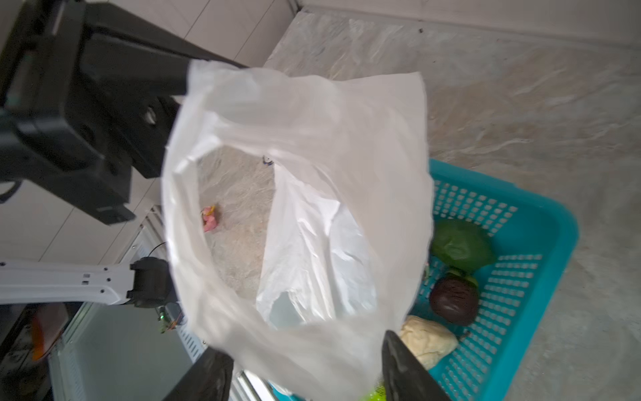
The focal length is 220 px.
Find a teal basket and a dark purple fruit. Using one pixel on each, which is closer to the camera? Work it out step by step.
Teal basket: at (530, 226), depth: about 25.7 cm
Dark purple fruit: at (455, 293), depth: about 29.2 cm
Compare the depths: 25.7 < 29.2
Answer: teal basket
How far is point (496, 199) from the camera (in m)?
0.266
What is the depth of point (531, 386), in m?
0.277
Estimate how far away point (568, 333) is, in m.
0.276
